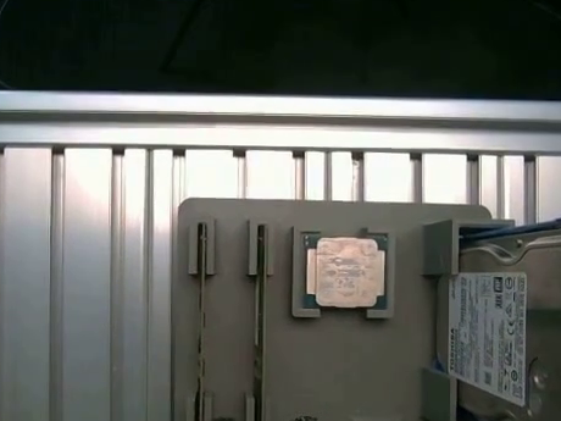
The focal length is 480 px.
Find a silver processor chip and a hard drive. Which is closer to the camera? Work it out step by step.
Silver processor chip: at (348, 264), depth ≈ 29.9 cm
Hard drive: at (532, 338), depth ≈ 21.2 cm
Comparison: 21.2 < 29.9
Closer: hard drive
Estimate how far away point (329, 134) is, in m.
0.32
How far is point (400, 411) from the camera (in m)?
0.31
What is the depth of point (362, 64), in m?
1.14
